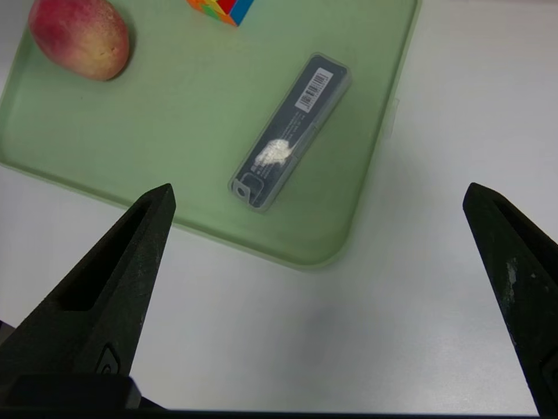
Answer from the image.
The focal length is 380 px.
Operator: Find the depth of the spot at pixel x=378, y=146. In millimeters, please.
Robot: 274 millimeters from the camera.
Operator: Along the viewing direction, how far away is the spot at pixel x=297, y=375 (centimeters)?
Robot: Depth: 27.2 centimeters.
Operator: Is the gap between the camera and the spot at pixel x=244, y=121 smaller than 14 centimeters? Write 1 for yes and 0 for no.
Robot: 0
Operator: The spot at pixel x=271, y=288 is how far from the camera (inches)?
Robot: About 11.3 inches.
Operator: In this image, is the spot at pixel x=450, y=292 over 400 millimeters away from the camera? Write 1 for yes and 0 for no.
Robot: 0
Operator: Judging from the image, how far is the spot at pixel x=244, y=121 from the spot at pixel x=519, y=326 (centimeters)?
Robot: I get 25.9 centimeters.
